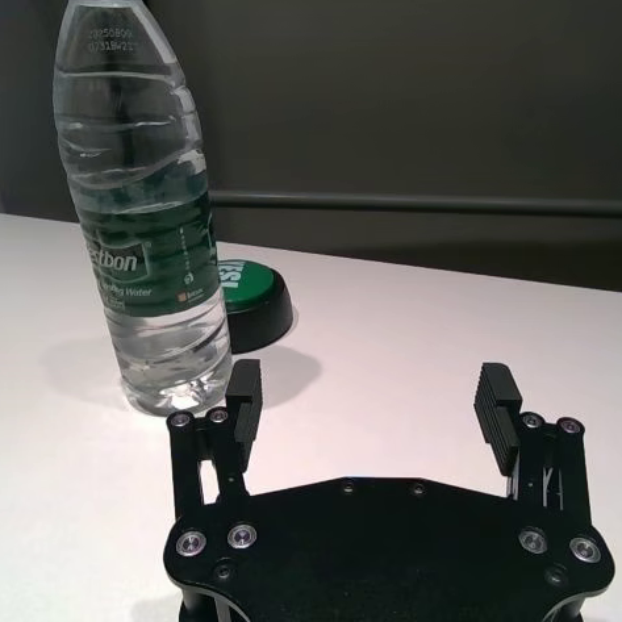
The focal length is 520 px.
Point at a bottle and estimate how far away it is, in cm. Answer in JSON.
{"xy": [126, 119], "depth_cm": 20.6}
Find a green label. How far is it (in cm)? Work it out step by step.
Location: (153, 259)
Opposite edges: (92, 265), (214, 249)
Span in the image = √((214 − 92)² + (265 − 249)²) = 123 px
Actual span ≈ 5.7 cm
Distance = focal length × actual span / span in the image = 520 × 5.7 / 123 = 24.1 cm
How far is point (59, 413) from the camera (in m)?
0.287
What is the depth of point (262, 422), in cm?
28.0
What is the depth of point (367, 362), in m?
0.327
